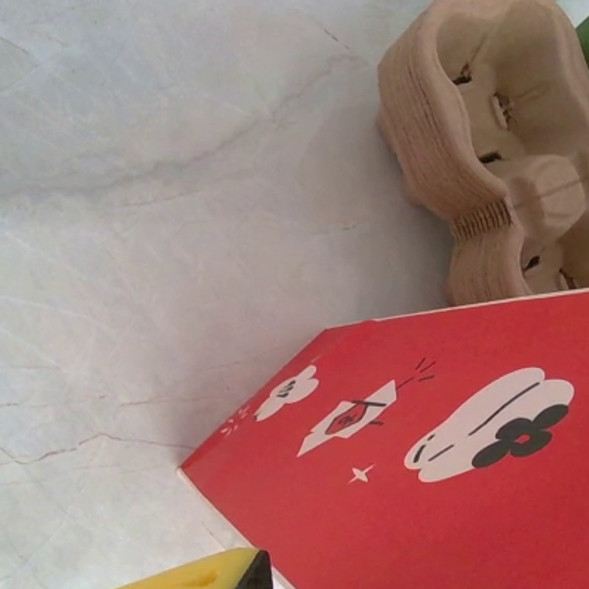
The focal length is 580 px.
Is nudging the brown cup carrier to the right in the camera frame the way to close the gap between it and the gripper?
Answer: no
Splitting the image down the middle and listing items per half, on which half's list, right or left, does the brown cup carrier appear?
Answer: right
